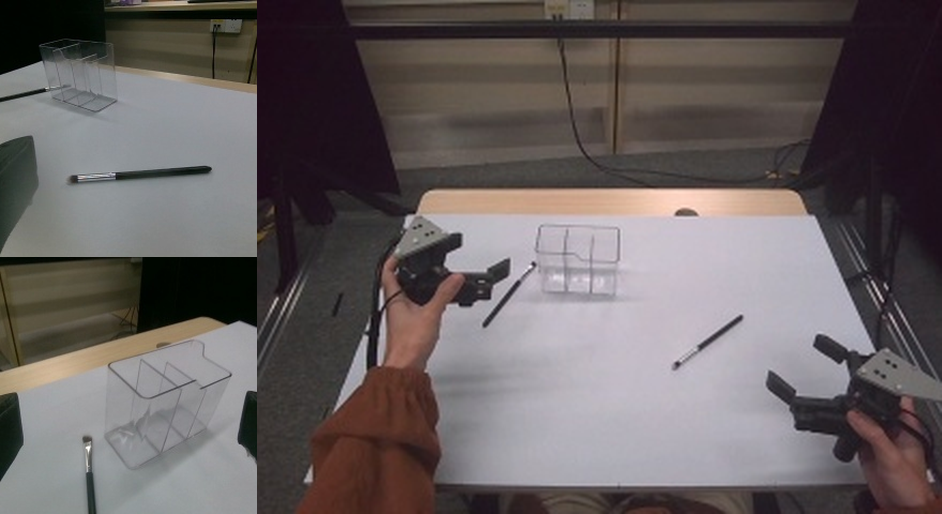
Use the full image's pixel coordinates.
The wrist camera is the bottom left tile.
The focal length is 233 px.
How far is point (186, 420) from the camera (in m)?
0.247
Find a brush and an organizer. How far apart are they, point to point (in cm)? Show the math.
Brush: at (89, 477), depth ≈ 23.3 cm
Organizer: at (167, 402), depth ≈ 20.2 cm
Offset across the image ≈ 10.5 cm
Depth offset = 23.3 − 20.2 = 3.1 cm
Distance = √(offset across the image² + depth offset²) = √(10.5² + 3.1²) = 10.9 cm
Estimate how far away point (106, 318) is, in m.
2.093
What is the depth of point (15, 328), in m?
1.384
